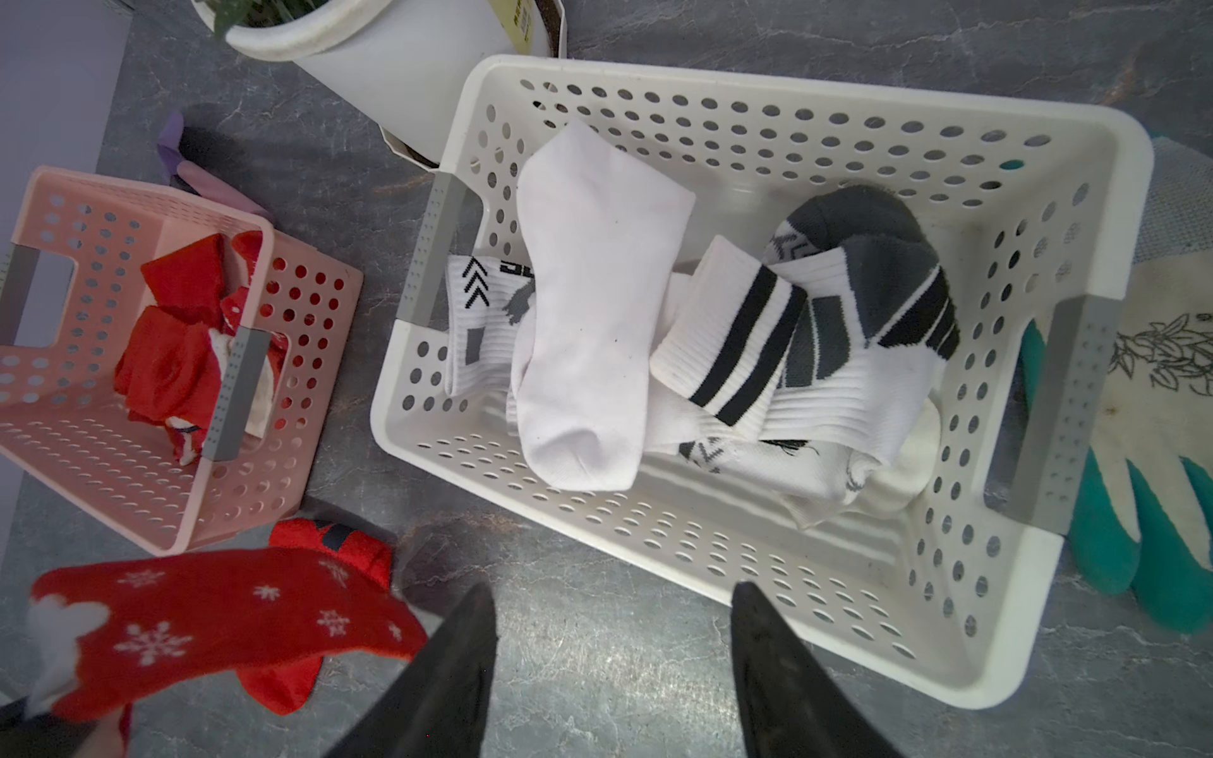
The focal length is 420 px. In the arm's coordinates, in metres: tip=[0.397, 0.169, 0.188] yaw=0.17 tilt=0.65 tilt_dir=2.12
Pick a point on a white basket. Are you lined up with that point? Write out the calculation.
White basket: at (1077, 164)
Where the gripper would land, going straight down: (686, 499)
Error right in the image ~ 0.159 m
Error up in the image ~ 0.136 m
Image right, in the arm's axes = (cos(yaw), sin(yaw)) = (cos(0.17), sin(0.17)) = (0.986, 0.169)
Image up, in the arm's axes = (-sin(yaw), cos(yaw)) = (-0.169, 0.986)
Move = error right * image right + error up * image up = 0.159 * (0.986, 0.169) + 0.136 * (-0.169, 0.986) = (0.134, 0.161) m
New position = tip + move = (0.397, 0.169) + (0.134, 0.161) = (0.531, 0.330) m
Length of the move = sqrt(0.134**2 + 0.161**2) = 0.209 m
Lined up (within 0.02 m)? 0.209 >= 0.02, so no
